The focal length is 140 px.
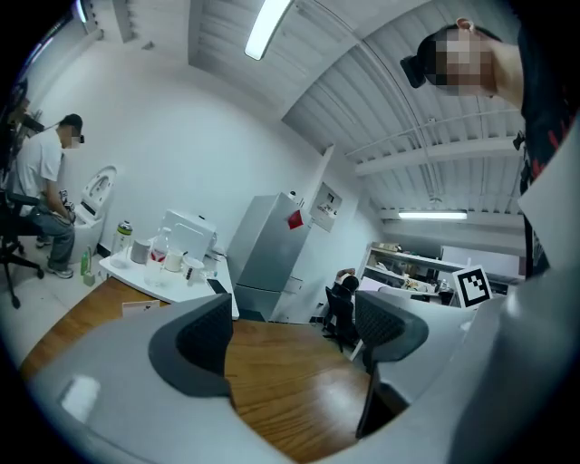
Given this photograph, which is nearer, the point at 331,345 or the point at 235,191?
the point at 331,345

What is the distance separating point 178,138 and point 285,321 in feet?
8.88

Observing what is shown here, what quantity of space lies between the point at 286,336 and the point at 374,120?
2305 millimetres

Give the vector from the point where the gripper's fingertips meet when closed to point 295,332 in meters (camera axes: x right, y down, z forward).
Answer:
(0.014, 0.475, 0.496)

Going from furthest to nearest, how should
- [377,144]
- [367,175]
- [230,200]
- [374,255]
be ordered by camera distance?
[374,255]
[367,175]
[377,144]
[230,200]

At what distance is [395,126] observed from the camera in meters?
1.23

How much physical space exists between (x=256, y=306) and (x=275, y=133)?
6.897ft

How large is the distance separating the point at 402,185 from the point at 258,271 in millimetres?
2806

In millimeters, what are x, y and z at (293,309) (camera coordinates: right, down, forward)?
(23, 1158, 1810)

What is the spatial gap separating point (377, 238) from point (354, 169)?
1.90 metres

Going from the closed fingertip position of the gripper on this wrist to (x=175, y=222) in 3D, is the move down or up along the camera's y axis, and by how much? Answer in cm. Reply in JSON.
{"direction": "up", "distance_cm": 9.1}

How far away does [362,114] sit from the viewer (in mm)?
1320

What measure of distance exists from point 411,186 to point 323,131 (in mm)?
1848

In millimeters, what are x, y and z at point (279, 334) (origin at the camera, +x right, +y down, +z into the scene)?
(-54, 479, 530)

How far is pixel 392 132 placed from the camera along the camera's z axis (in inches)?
52.58

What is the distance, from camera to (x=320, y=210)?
191.1 centimetres

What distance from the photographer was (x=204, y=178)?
130.7cm

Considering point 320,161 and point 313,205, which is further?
point 320,161

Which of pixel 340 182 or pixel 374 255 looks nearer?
pixel 340 182

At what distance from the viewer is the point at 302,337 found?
575 millimetres

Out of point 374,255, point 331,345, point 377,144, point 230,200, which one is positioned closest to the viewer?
point 331,345

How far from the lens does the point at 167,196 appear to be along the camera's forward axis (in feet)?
3.73

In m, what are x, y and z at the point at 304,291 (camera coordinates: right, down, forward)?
(0.182, 0.909, 1.897)

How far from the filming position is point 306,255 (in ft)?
6.11

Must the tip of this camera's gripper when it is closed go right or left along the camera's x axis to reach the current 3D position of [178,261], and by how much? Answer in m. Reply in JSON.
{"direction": "left", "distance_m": 0.561}

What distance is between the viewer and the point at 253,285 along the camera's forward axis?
1.10 meters

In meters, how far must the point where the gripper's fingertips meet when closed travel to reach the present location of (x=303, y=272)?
1.84
